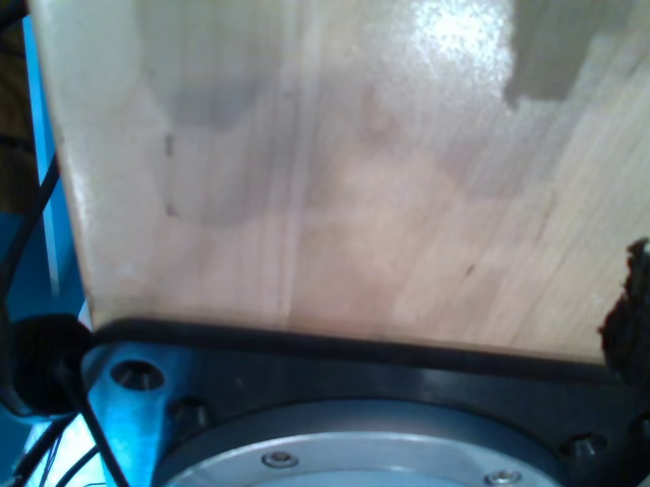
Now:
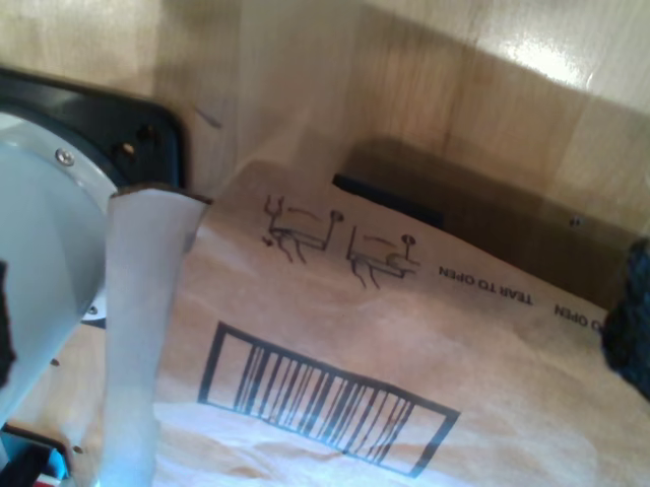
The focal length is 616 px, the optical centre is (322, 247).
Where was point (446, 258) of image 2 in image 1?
out of view
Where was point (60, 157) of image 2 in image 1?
[500, 485]
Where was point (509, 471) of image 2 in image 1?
out of view
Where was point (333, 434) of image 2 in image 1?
out of view
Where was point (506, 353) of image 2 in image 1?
out of view
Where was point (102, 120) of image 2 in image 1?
[571, 411]
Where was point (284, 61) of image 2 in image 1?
out of view
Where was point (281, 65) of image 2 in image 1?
out of view
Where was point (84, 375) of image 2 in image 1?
out of view
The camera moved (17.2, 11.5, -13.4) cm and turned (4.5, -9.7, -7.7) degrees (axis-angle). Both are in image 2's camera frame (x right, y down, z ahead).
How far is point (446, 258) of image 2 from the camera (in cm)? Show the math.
In image 1: out of view, so can't triangulate
Depth by eye ~ 17.8 cm
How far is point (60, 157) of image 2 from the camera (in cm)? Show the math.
In image 1: (500, 485)
Lens distortion: small
Corrected for the turn = (500, 485) rotated by (-4.5, 9.7, 7.7) degrees = (587, 592)
Parallax in x = 587 - 60 = 527 px
Pixels from centre = 587 - 322 = 265 px
Depth = (focal length * move right - pixels from centre * move ahead) / parallax = (616 * 17.2 - 265 * (-13.4)) / 527 = (10595.2 - (-3551)) / 527 = 14146.2 / 527 = 26.8 cm
